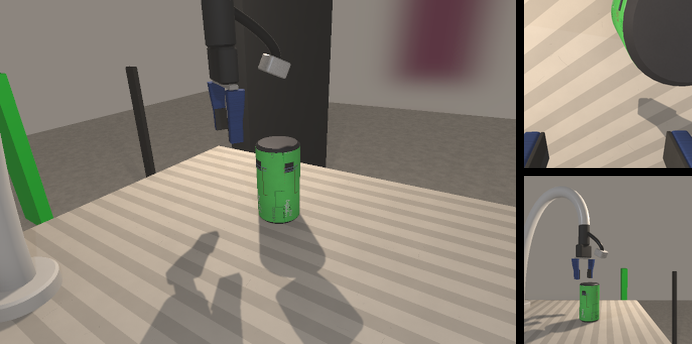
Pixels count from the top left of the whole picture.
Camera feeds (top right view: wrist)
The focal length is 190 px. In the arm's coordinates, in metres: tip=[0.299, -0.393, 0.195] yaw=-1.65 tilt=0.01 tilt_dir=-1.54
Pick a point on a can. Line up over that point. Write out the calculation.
Can: at (682, 37)
Going straight down, the gripper lands at: (603, 67)
Error right in the image ~ 0.037 m
Error up in the image ~ 0.055 m
Image right, in the arm's axes = (cos(yaw), sin(yaw)) = (cos(-1.65), sin(-1.65)) = (-0.079, -0.997)
Image up, in the arm's axes = (-sin(yaw), cos(yaw)) = (0.997, -0.079)
Move = error right * image right + error up * image up = 0.037 * (-0.079, -0.997) + 0.055 * (0.997, -0.079) = (0.052, -0.041) m
Target = tip + move = (0.299, -0.393) + (0.052, -0.041) = (0.351, -0.434) m
Length of the move = sqrt(0.052**2 + (-0.041)**2) = 0.066 m
Lined up before moving (within 0.02 m)? 0.066 >= 0.02, so no
